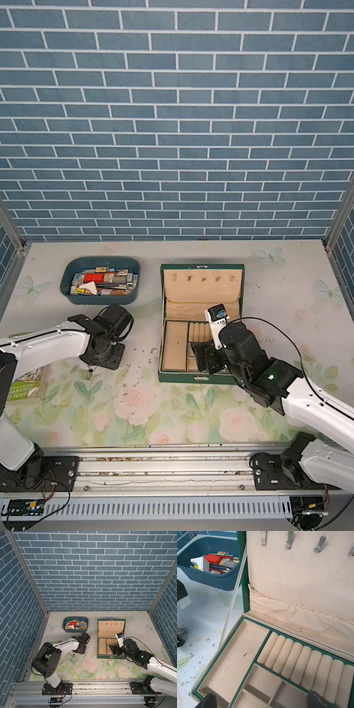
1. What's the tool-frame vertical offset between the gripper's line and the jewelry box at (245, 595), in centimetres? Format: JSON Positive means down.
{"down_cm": -4.2}
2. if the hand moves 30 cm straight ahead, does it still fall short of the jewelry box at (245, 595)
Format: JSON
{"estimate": false}
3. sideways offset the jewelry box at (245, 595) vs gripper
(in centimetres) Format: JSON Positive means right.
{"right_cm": -2.9}
